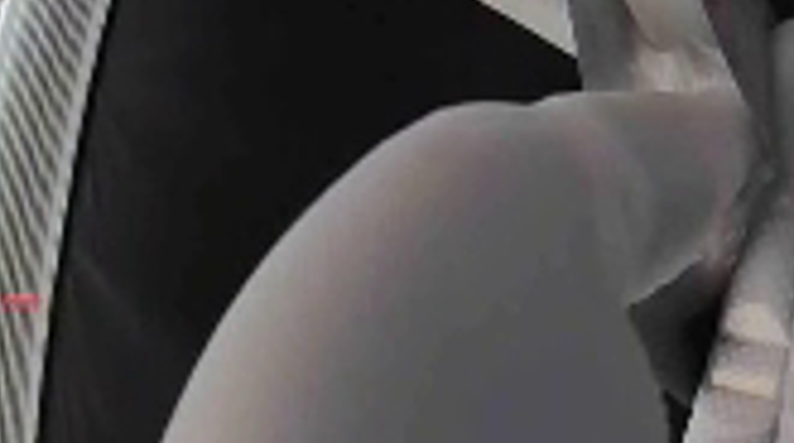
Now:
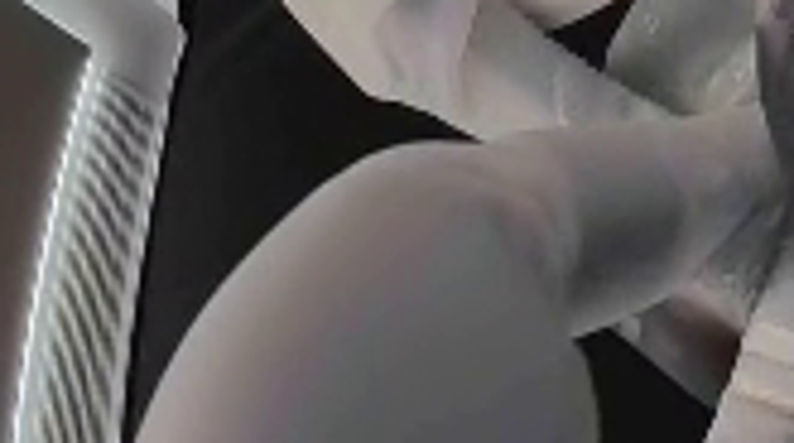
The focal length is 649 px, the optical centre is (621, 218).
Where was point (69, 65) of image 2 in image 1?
out of view
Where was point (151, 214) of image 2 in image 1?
out of view
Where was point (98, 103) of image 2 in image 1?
out of view
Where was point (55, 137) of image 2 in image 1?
out of view
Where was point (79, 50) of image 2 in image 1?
out of view
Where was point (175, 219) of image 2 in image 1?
out of view
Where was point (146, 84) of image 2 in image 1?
out of view
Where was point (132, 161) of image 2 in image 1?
out of view
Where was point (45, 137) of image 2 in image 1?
out of view
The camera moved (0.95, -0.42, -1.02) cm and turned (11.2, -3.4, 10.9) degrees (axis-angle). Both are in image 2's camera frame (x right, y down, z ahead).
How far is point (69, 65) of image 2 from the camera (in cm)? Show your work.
In image 1: out of view, so can't triangulate
Depth by eye ≈ 107.9 cm
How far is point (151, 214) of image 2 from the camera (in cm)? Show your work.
In image 1: out of view, so can't triangulate
Depth by eye ≈ 118.3 cm
